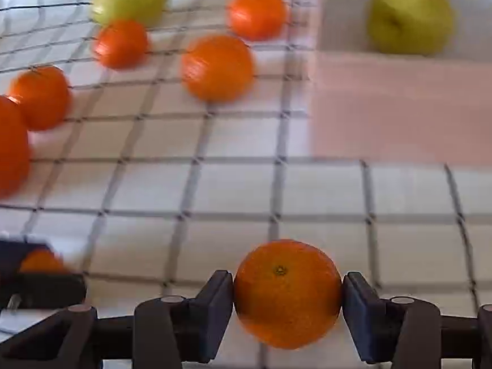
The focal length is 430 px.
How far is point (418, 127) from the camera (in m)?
0.209
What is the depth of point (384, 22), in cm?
26.3
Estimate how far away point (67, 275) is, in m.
0.151
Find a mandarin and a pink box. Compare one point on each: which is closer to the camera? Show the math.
Mandarin: at (287, 294), depth ≈ 12.2 cm
Pink box: at (468, 134), depth ≈ 20.8 cm
Compare the depths: 12.2 < 20.8
Closer to the camera: mandarin
